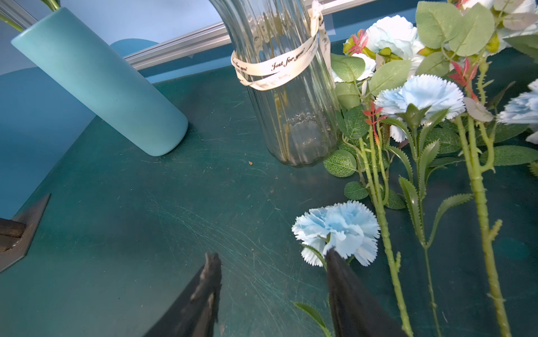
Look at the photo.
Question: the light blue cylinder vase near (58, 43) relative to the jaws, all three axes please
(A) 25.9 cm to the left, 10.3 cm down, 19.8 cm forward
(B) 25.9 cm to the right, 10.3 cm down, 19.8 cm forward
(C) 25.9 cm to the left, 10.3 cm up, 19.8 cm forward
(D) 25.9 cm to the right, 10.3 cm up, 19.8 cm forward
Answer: C

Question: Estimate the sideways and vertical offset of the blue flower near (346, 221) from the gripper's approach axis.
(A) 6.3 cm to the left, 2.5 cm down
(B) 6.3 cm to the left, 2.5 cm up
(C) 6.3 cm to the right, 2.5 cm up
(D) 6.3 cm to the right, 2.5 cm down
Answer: D

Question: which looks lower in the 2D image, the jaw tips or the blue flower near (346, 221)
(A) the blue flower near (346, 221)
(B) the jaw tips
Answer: B

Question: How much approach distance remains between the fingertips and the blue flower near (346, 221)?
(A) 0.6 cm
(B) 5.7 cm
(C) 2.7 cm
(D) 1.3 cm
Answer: B

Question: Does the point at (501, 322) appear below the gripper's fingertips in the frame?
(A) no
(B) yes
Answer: B

